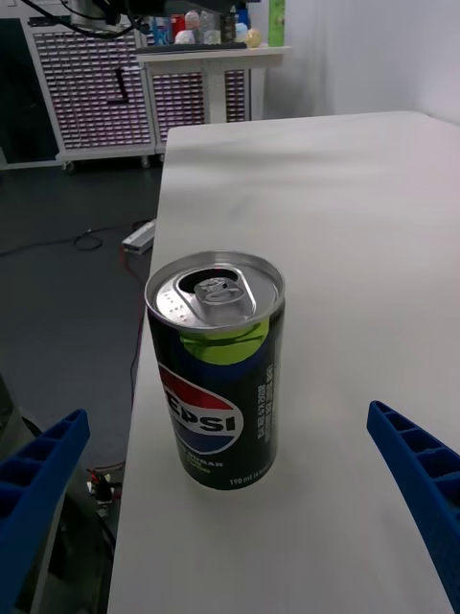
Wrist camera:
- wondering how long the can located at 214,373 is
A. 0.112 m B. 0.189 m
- A. 0.112 m
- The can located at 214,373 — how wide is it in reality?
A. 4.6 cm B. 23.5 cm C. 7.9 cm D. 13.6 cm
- A. 4.6 cm
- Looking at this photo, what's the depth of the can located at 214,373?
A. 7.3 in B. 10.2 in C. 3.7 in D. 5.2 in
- D. 5.2 in
